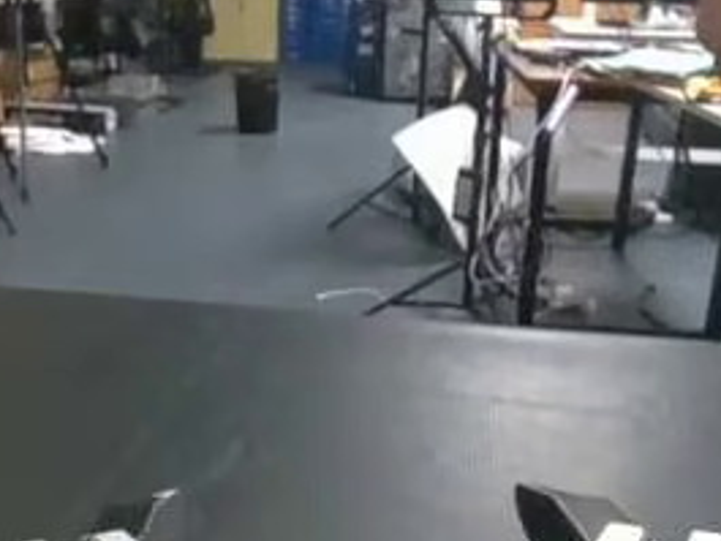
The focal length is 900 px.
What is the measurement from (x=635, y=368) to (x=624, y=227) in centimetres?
295.7

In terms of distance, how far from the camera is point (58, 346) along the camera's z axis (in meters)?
0.56

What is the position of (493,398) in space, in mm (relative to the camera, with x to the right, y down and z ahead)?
(75, 73, 512)

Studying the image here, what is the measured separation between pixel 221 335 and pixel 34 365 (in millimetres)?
119

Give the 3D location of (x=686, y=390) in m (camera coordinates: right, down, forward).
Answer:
(0.189, 0.070, 0.529)

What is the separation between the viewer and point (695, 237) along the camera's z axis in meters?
3.55

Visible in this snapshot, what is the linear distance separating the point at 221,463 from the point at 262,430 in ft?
0.12

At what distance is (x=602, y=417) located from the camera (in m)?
0.50

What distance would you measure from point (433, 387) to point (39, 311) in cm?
28.3

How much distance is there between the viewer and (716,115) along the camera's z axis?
1464 millimetres

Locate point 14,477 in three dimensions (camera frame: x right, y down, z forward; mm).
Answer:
(-168, 100, 422)

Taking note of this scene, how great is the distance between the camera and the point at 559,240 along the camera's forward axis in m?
3.42

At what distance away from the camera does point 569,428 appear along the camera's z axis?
1.591 feet

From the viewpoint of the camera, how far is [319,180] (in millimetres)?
4269

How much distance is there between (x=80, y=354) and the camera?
54.9 cm

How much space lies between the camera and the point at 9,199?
12.534 feet

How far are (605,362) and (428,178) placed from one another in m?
2.68

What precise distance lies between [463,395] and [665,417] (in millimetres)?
110
